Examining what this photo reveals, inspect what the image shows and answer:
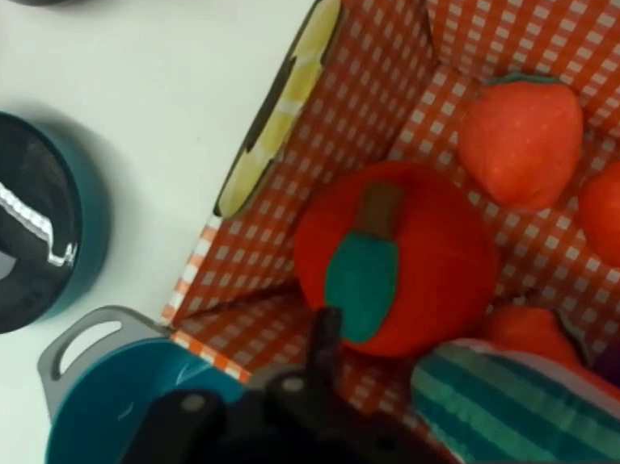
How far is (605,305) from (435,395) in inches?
4.33

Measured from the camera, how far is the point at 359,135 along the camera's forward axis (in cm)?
25.4

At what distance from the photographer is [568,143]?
0.744 feet

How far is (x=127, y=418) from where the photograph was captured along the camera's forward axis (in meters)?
0.291

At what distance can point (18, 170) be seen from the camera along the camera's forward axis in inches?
12.34

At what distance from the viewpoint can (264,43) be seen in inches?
12.34

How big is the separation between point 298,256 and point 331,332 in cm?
8.9

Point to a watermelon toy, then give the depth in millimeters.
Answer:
(525, 407), 170 millimeters

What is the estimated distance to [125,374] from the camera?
0.269 m

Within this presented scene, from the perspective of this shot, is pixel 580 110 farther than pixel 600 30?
Yes

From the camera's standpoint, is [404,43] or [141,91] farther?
[141,91]

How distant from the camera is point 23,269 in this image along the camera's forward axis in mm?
312

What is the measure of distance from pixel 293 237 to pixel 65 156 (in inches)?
5.60

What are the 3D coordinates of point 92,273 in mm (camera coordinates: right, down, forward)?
(-113, 23, 326)

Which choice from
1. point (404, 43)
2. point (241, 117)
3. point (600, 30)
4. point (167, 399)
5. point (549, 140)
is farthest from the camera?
point (241, 117)

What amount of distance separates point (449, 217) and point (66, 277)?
0.196 m

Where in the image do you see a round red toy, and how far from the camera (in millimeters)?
[436,262], 211 millimeters

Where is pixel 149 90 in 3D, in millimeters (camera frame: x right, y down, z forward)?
(-84, -75, 329)

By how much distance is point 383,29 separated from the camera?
0.765ft
